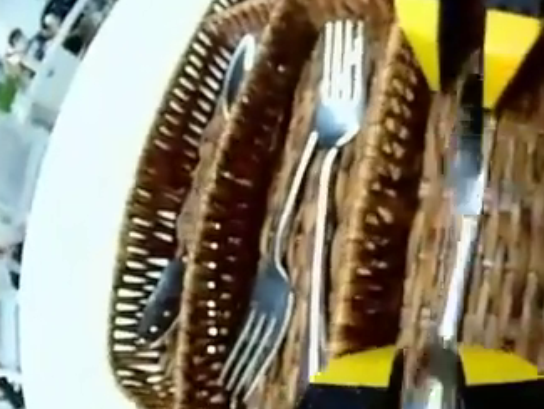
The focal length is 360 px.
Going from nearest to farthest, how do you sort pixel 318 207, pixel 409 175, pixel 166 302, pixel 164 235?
pixel 409 175, pixel 318 207, pixel 166 302, pixel 164 235

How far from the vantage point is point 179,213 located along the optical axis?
0.249m

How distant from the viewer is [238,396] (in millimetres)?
171

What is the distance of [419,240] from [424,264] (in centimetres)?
1.1

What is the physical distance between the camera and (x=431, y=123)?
15.2cm

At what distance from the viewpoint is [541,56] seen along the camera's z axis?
0.405 ft

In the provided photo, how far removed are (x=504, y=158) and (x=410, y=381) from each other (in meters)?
0.105

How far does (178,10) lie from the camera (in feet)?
1.410

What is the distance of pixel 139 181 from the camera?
0.228 metres

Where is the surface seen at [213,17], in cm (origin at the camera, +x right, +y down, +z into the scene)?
(-5.5, -13.5, 24.1)

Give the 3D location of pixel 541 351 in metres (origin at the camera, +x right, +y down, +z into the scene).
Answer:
(0.096, 0.058, 0.096)

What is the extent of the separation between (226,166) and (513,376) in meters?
0.154

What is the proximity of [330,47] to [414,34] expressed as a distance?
0.072 meters

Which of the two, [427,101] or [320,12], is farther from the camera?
[320,12]

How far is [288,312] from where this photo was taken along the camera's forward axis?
0.169m

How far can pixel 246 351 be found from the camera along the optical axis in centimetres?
17.5

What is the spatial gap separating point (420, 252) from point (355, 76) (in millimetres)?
103

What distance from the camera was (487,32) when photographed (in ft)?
0.330

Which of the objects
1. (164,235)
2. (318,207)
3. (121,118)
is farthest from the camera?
(121,118)

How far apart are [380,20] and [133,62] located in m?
0.407

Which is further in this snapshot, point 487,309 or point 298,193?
point 298,193

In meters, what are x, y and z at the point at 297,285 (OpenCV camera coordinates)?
(0.011, 0.040, 0.173)

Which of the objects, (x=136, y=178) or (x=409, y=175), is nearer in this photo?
(x=409, y=175)
